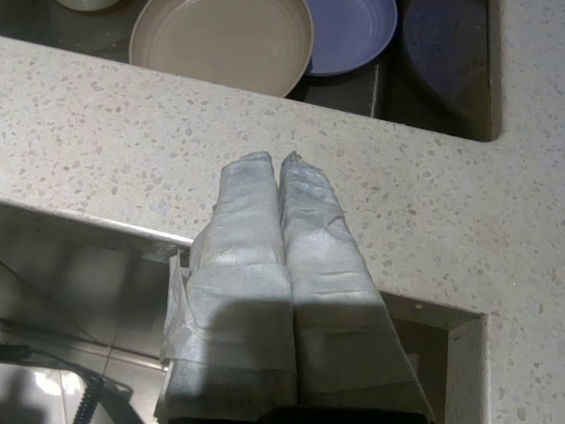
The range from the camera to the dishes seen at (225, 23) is 0.543m.
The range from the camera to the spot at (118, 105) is 0.266m.
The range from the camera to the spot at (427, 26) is 0.483m.
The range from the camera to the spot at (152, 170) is 0.255m.
